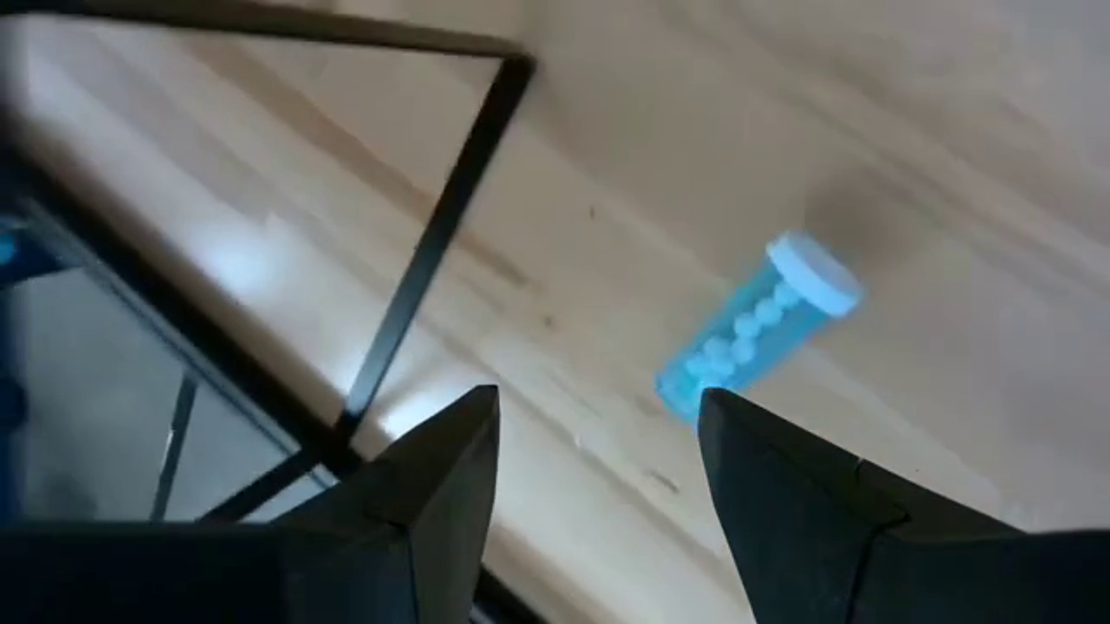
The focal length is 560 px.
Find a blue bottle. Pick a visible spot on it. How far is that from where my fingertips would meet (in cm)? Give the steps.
Where the fingertips would meet: at (610, 414), depth ≈ 11.0 cm
Blue bottle: at (760, 330), depth ≈ 15.5 cm
Forward = object depth − fingertip depth = 15.5 − 11.0 = 4.5 cm
Right of the fingertips ≈ 4.6 cm
Down from the fingertips ≈ -1.5 cm
Straight-line distance = √(forward² + right² + down²) = √(4.5² + 4.6² + (-1.5)²) = 6.6 cm
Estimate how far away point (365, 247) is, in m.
0.225
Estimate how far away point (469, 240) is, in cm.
20.3
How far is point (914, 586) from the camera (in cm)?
5.3
